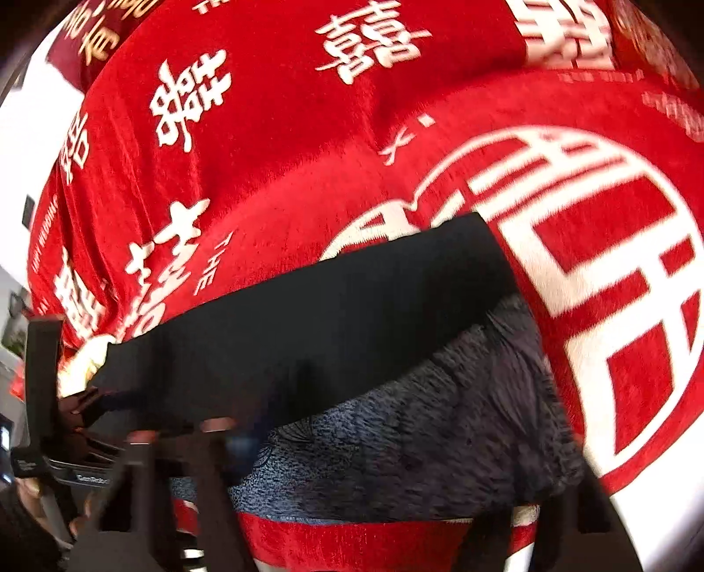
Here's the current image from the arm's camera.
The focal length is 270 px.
Find the distance between point x=273, y=391 and the camera. [millimetres] No need to be exact. Answer: 146
Find the distance between point x=481, y=184 and the camera. [millimetres] No need to be exact. Answer: 179
Find the distance between point x=335, y=194 and the camera. [millimetres] No need to be exact. Answer: 273
Find the distance between point x=439, y=459 and the camera. [millimetres] No need to be exact. Answer: 103
Find the distance between point x=537, y=268 and the camera. [millimetres] No need to be exact. Answer: 124
Find the distance between point x=283, y=155 and the camera. [millimetres] No need to be exact. Answer: 381
Guess how far point x=461, y=135 is from the lens. [millimetres] No need to be exact. Answer: 229
So how far is point x=283, y=155 from point x=537, y=268? [millimetres] No need to be exact. Answer: 394
